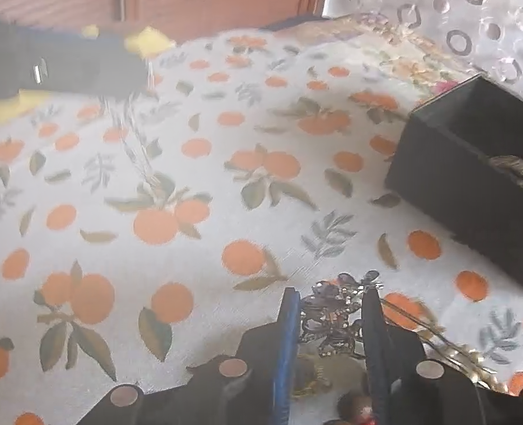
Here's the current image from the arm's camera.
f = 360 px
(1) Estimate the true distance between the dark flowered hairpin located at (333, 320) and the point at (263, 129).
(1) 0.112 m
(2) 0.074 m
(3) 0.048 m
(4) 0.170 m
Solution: (4) 0.170 m
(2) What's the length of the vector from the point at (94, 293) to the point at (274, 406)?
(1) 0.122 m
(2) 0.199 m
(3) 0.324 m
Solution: (1) 0.122 m
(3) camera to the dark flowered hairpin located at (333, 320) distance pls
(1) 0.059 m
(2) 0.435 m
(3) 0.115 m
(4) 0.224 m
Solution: (3) 0.115 m
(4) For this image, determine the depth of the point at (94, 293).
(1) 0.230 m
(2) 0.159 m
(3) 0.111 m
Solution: (2) 0.159 m
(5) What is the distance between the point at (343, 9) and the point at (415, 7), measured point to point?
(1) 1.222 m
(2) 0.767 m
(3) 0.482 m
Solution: (3) 0.482 m
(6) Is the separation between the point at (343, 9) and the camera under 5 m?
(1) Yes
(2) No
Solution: (1) Yes
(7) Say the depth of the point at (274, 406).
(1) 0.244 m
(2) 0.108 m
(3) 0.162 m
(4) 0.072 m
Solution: (4) 0.072 m
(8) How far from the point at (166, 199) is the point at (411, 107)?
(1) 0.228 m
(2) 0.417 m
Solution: (1) 0.228 m
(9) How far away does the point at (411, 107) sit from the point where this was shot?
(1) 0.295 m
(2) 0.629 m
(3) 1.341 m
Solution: (1) 0.295 m
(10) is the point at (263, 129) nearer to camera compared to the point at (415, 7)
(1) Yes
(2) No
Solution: (1) Yes
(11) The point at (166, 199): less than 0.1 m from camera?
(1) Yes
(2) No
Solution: (2) No
